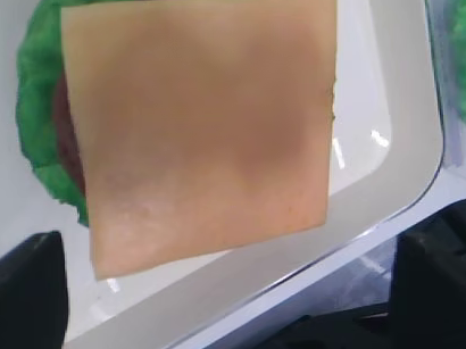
<question>How far away along the pointing direction is the cheese at 200,94 from the gripper fingertips? Round it.</question>
<answer>About 0.06 meters along the axis.</answer>
<question>Does the hand's line of travel pass the cheese at 200,94 at a distance of 0.04 meters or less? Reply YES or NO.</question>
<answer>YES.</answer>
